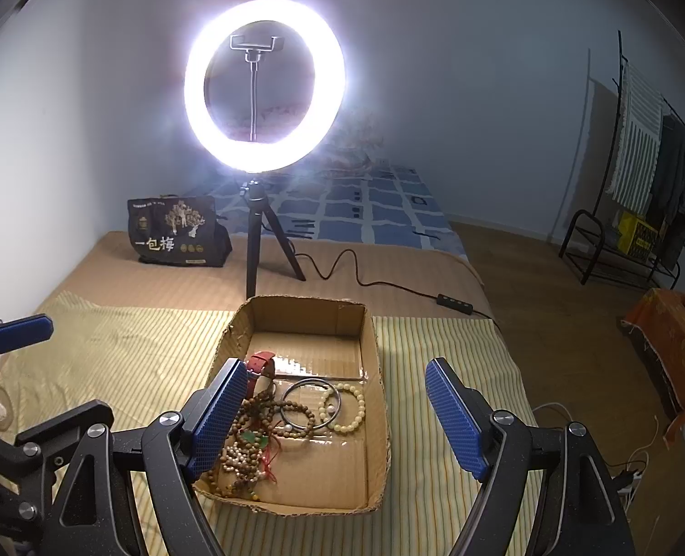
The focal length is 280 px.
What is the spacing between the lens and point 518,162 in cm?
140.8

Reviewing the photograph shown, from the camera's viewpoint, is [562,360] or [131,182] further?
[562,360]

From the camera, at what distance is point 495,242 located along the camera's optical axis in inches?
59.84

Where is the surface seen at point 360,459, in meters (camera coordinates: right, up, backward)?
(0.020, -0.188, -0.247)

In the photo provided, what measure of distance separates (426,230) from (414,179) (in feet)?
2.044

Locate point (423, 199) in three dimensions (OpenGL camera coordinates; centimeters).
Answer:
(31.7, 30.7, -103.3)

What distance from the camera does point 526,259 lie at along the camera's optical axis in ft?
4.540

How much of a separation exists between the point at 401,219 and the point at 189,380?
0.712 meters

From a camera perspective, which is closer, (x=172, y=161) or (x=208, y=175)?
(x=172, y=161)

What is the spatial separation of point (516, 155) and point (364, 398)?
176.9cm

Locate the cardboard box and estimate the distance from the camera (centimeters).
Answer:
(374, 348), 31.1 centimeters

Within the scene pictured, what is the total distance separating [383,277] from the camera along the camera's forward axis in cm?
54.1

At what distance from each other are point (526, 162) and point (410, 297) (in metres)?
1.592

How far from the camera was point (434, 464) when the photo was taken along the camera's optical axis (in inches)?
9.69

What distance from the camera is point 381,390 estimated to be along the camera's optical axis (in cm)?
26.1

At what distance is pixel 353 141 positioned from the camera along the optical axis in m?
1.038

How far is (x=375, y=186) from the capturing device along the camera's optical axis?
1.098 metres

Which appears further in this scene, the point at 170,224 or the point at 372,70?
the point at 372,70
